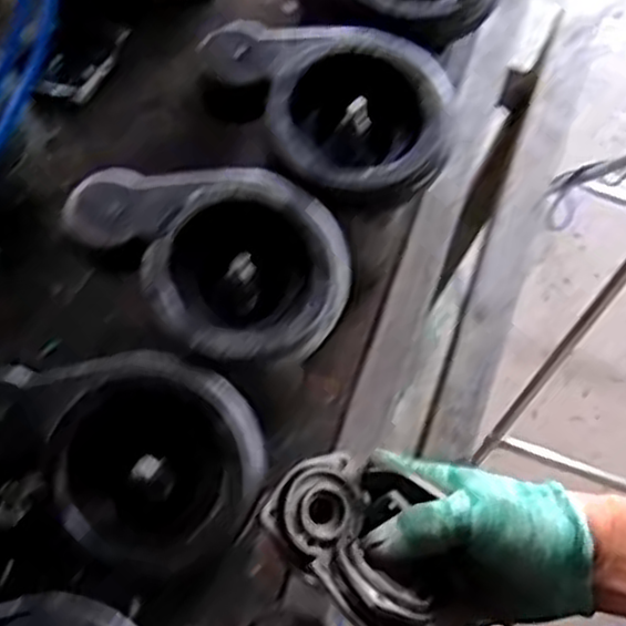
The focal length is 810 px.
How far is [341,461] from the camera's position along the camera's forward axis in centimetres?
49.1

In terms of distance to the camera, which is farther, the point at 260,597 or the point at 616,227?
the point at 616,227

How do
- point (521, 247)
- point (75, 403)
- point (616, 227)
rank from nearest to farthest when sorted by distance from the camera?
point (75, 403) → point (521, 247) → point (616, 227)

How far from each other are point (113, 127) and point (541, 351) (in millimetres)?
954

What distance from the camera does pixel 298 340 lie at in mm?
454

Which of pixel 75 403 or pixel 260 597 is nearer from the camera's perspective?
pixel 75 403

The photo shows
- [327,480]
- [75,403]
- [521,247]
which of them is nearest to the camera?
[75,403]

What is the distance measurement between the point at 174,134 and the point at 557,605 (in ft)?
1.452

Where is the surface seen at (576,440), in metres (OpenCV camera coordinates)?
(0.458, 0.223, 1.439)

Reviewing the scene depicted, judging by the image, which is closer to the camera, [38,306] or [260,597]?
[260,597]

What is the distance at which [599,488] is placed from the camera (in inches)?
48.48

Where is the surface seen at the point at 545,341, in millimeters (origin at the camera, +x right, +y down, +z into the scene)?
(403, 52, 1442)

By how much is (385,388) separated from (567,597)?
23.3 centimetres

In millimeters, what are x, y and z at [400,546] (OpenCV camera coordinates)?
(46, 124, 431)

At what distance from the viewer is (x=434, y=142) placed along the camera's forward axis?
50.3 centimetres

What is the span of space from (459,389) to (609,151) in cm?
116.3

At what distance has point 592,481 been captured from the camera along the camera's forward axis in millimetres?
1229

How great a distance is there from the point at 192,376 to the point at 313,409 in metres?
0.192

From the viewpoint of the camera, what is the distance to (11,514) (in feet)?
1.901

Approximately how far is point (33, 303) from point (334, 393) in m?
0.244

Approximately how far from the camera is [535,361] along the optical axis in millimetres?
1462

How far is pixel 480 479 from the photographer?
465 millimetres

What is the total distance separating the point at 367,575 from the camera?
42.8 cm
